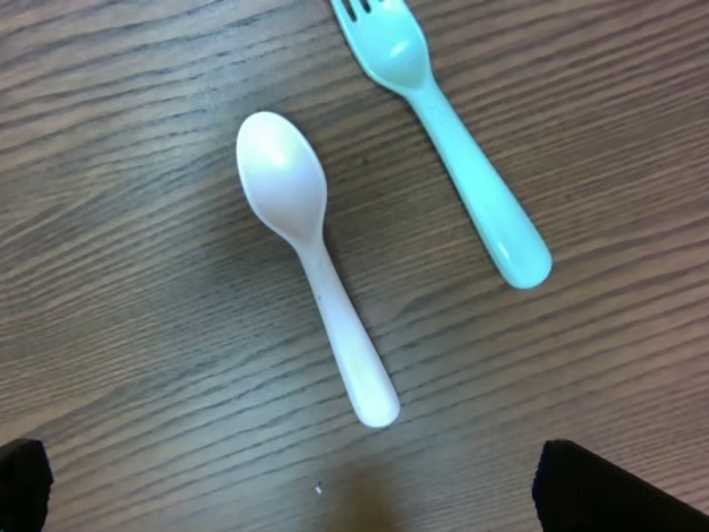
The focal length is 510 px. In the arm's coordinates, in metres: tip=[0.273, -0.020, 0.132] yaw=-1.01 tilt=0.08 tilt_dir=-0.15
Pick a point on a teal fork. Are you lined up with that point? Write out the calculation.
Teal fork: pixel (381, 29)
Where the gripper would land: (269, 246)
Gap right in the picture ~ 0.043 m
Gap up in the picture ~ 0.087 m
Picture right, in the arm's axes = (cos(yaw), sin(yaw)) = (cos(-1.01), sin(-1.01)) = (0.532, -0.847)
Picture up, in the arm's axes = (-sin(yaw), cos(yaw)) = (0.847, 0.532)
Move = gap right * picture right + gap up * picture up = 0.043 * (0.532, -0.847) + 0.087 * (0.847, 0.532) = (0.097, 0.010) m
Goal = tip + move = (0.273, -0.020) + (0.097, 0.010) = (0.370, -0.010) m
Distance to move = sqrt(0.097**2 + 0.010**2) = 0.098 m
Lined up (within 0.02 m)? 0.098 >= 0.02, so no
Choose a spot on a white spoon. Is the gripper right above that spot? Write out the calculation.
White spoon: pixel (283, 180)
Where the gripper would land: (269, 246)
Gap right in the picture ~ 0.005 m
Gap up in the picture ~ 0.031 m
Picture right, in the arm's axes = (cos(yaw), sin(yaw)) = (cos(-1.01), sin(-1.01)) = (0.532, -0.847)
Picture up, in the arm's axes = (-sin(yaw), cos(yaw)) = (0.847, 0.532)
Move = gap right * picture right + gap up * picture up = 0.005 * (0.532, -0.847) + 0.031 * (0.847, 0.532) = (0.029, 0.012) m
Goal = tip + move = (0.273, -0.020) + (0.029, 0.012) = (0.302, -0.008) m
Distance to move = sqrt(0.029**2 + 0.012**2) = 0.031 m
Lined up (within 0.02 m)? 0.031 >= 0.02, so no
